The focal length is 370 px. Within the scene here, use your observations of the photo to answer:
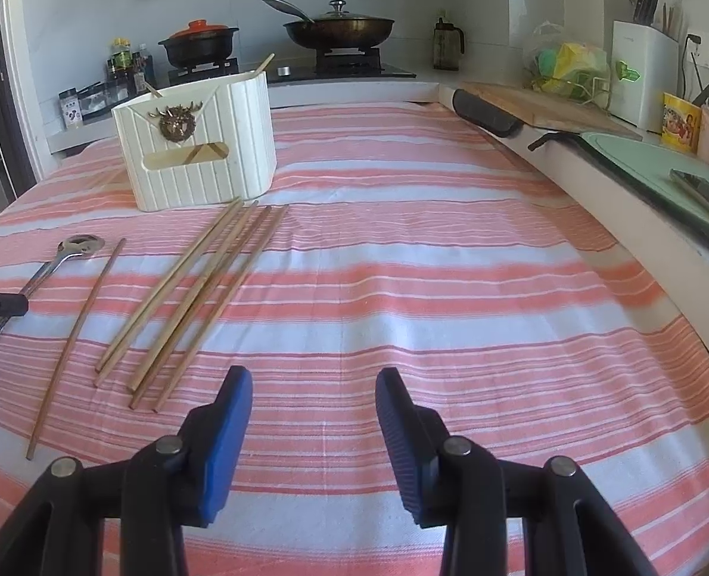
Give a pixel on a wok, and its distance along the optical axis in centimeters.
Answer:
[339, 27], 78.2 centimeters

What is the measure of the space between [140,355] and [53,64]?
3.513 feet

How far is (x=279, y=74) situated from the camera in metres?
0.81

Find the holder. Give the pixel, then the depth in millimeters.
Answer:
[196,149], 325 millimeters

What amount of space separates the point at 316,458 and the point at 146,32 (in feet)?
5.00

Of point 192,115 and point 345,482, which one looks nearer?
point 345,482

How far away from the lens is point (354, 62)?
2.921 ft

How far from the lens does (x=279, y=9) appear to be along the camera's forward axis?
0.65 metres

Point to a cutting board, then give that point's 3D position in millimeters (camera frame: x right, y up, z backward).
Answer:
[545, 107], at (303, 271, -460)

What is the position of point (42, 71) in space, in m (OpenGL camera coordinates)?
(-0.830, 0.597, -0.583)

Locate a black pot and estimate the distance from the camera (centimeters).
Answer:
(199, 41), 80.0 centimeters

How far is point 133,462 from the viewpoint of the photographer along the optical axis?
64 millimetres

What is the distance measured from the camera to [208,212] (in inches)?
13.52

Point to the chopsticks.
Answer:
(199, 295)

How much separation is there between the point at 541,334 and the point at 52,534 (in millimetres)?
246

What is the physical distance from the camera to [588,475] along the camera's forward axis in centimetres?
13.3

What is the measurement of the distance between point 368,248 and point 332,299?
65 mm

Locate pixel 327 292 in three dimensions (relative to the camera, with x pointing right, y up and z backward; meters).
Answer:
(-0.018, -0.003, -0.247)

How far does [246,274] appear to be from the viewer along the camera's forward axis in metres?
0.26

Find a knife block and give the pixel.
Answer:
(643, 71)

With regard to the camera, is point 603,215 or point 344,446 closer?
point 344,446

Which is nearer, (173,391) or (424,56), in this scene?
(173,391)

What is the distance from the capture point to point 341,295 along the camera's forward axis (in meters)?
0.24
